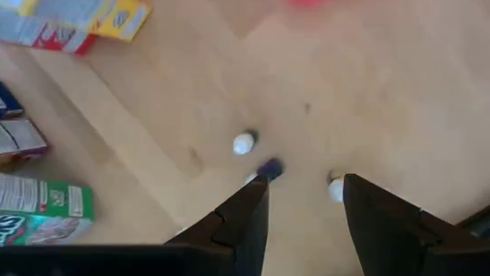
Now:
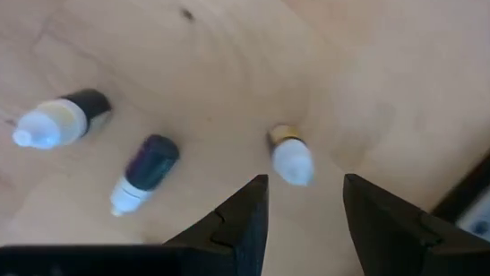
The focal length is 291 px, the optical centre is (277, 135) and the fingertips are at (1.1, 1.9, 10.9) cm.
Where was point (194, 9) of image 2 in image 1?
[311, 104]
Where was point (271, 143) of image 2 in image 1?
[329, 178]
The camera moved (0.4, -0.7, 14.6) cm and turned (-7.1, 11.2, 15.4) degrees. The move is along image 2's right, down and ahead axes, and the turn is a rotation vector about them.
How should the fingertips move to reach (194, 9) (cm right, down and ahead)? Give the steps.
In image 1: (311, 104)
Lens distortion: small
Corrected for the turn = (311, 104) rotated by (7.1, -11.2, -15.4) degrees = (240, 67)
Parallax in y = 67 - 9 = 58 px
Pixels from centre = 67 - 135 = -68 px
Depth = (focal length * move down - pixels from centre * move ahead) / parallax = (291 * (-0.7) - (-68) * 14.6) / 58 = (-203.7 - (-992.8)) / 58 = 789.1 / 58 = 13.6 cm
Right of the camera = (x - centre x) * depth / focal length = (194 - 277) * 13.6 / 291 = -3.9 cm
Down from the camera = (y - centre y) * depth / focal length = (9 - 135) * 13.6 / 291 = -5.9 cm
Offset = (right, down, depth) - fingertips = (-3.9, -5.9, 13.6) - (1.1, 1.9, 10.9) = (-5.0, -7.8, 2.7) cm
Would the fingertips close on that exact spot? no
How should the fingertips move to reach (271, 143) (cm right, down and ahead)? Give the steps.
In image 1: (329, 178)
Lens distortion: small
Corrected for the turn = (329, 178) rotated by (7.1, -11.2, -15.4) degrees = (276, 134)
Parallax in y = 134 - 143 = -9 px, too small to triangulate
Depth by eye ~ 16.3 cm
Right of the camera = (x - centre x) * depth / focal length = (271 - 277) * 16.3 / 291 = -0.3 cm
Down from the camera = (y - centre y) * depth / focal length = (143 - 135) * 16.3 / 291 = 0.4 cm
Offset = (right, down, depth) - fingertips = (-0.3, 0.4, 16.3) - (1.1, 1.9, 10.9) = (-1.4, -1.5, 5.4) cm
Would the fingertips close on that exact spot? no
